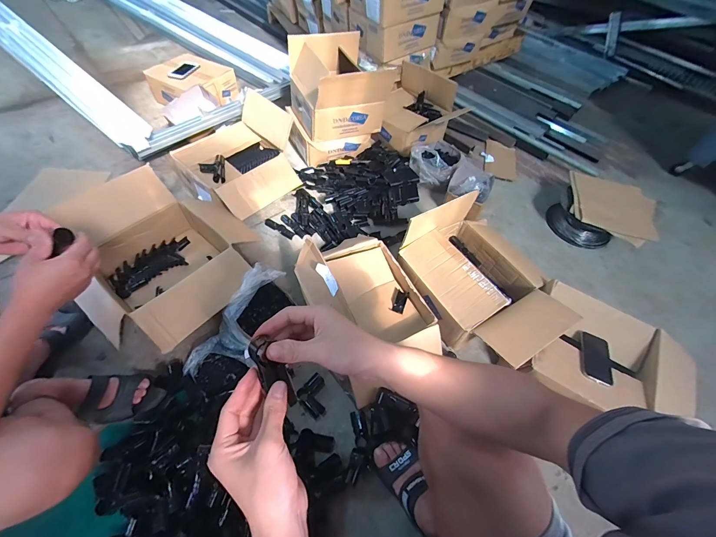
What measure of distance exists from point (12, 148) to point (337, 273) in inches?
59.69

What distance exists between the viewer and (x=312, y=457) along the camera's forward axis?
0.738 meters

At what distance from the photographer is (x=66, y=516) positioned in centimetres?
64.2

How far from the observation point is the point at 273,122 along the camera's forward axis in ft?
3.983

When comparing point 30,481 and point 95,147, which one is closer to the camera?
point 30,481

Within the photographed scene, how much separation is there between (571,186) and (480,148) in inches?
17.22

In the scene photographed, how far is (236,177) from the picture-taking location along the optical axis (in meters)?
1.119

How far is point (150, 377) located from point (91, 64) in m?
1.878

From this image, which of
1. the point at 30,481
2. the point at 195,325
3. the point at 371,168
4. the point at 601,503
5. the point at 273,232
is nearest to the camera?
the point at 601,503

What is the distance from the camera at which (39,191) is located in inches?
46.17

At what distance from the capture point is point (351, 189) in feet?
3.922

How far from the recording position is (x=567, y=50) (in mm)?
2024

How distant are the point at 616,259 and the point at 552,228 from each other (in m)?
0.246

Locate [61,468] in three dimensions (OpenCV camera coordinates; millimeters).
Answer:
(-407, 274, 431)

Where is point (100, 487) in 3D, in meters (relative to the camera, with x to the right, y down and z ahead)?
(-0.565, 0.480, 0.688)

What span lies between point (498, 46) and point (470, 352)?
67.43 inches

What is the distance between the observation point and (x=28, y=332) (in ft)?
1.559

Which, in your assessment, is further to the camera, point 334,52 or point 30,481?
point 334,52

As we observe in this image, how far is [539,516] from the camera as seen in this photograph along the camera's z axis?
42.8cm

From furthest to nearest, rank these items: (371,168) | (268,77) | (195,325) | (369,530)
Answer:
(268,77), (371,168), (195,325), (369,530)

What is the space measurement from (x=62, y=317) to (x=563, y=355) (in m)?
1.352

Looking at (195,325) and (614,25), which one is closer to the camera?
(195,325)

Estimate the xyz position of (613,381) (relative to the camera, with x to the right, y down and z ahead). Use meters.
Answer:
(0.626, 0.277, 0.773)
